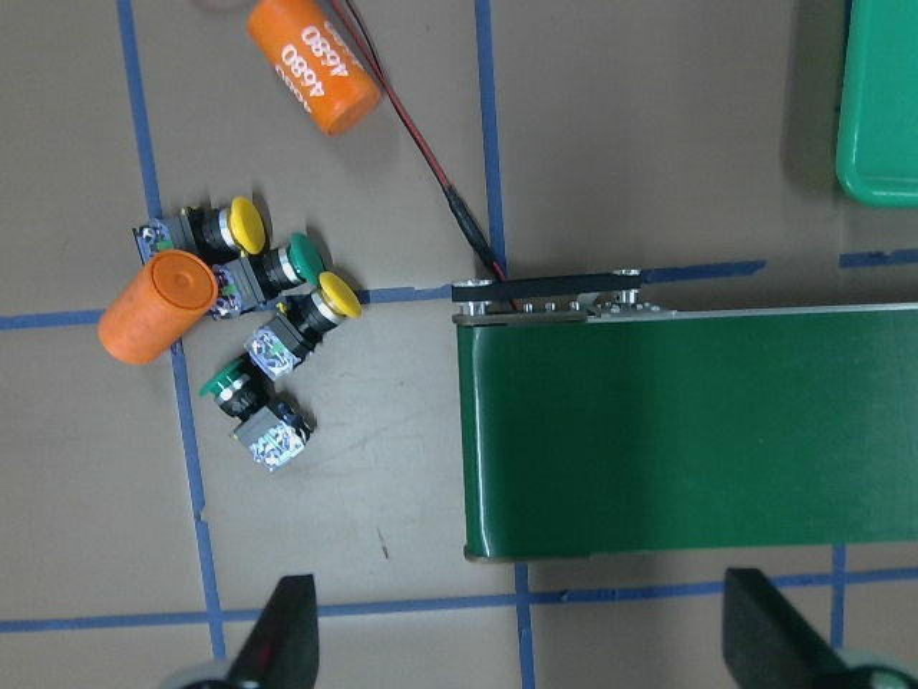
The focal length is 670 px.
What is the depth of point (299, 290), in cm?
47.5
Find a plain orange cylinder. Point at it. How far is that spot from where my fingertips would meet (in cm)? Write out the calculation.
Where the fingertips would meet: at (514, 585), depth ≈ 16.0 cm
Plain orange cylinder: at (174, 290), depth ≈ 41.9 cm
Forward = object depth - fingertip depth = 41.9 - 16.0 = 25.9 cm
Right of the fingertips ≈ -19.4 cm
Down from the fingertips ≈ -9.3 cm
Total distance = sqrt(forward^2 + right^2 + down^2) = sqrt(25.9^2 + (-19.4)^2 + (-9.3)^2) = 33.7 cm
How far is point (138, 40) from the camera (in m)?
0.451
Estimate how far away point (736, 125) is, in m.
0.451
